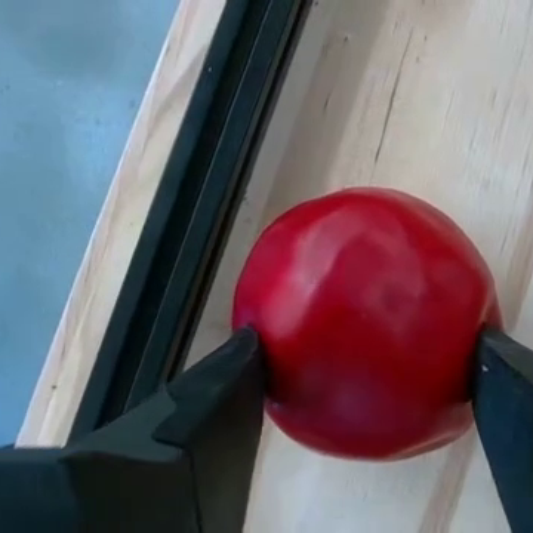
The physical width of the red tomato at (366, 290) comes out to 0.051 metres.
